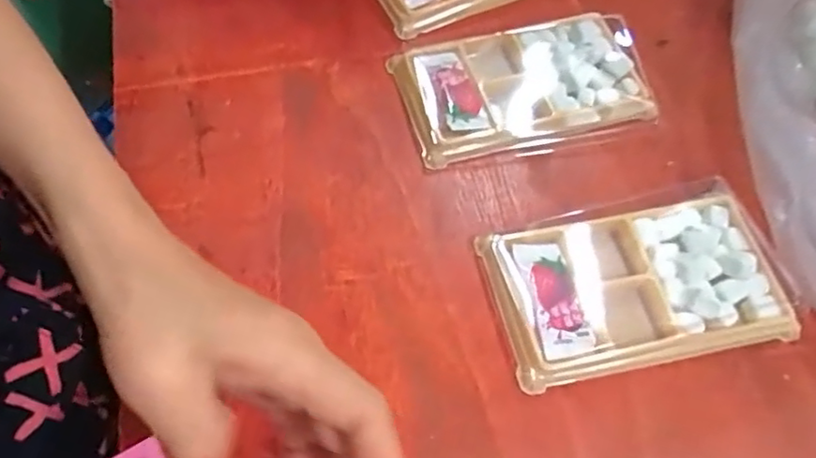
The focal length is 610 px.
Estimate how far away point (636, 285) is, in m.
0.288
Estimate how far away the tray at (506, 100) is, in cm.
34.8
